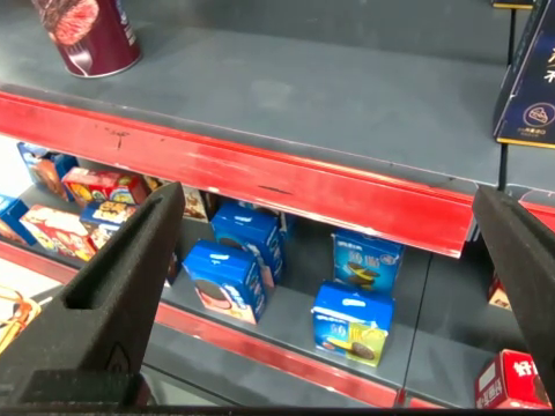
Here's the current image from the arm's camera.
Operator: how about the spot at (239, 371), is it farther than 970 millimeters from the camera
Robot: nope
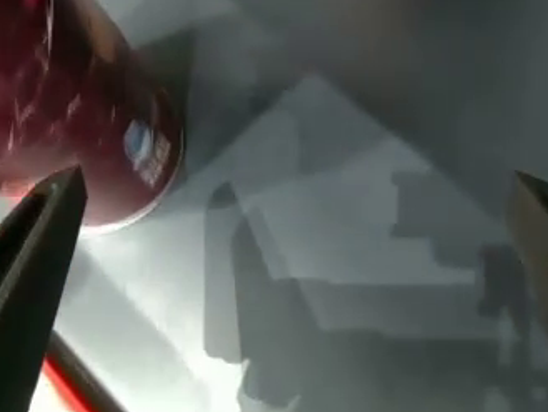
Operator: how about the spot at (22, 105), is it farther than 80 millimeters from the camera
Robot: yep
